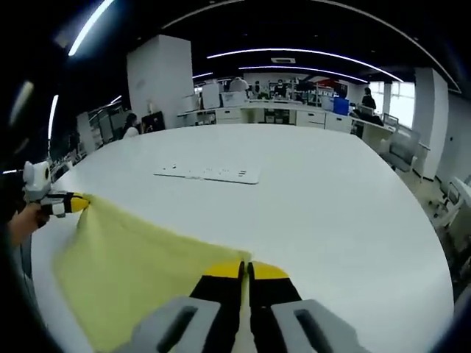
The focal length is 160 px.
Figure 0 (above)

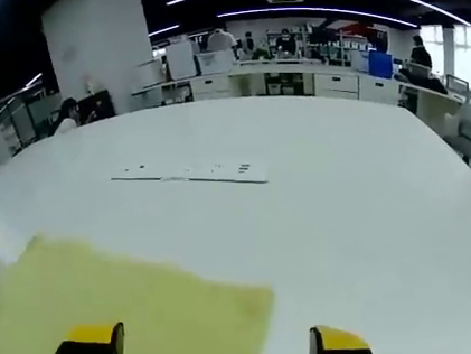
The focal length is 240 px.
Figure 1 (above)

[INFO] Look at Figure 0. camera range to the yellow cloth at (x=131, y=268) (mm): 158
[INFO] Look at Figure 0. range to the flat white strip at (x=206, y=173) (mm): 369
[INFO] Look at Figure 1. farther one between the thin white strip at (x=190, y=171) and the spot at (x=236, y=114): spot at (x=236, y=114)
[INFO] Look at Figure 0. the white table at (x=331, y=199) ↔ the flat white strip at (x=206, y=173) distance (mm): 283
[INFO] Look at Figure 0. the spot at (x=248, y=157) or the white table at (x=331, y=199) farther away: spot at (x=248, y=157)
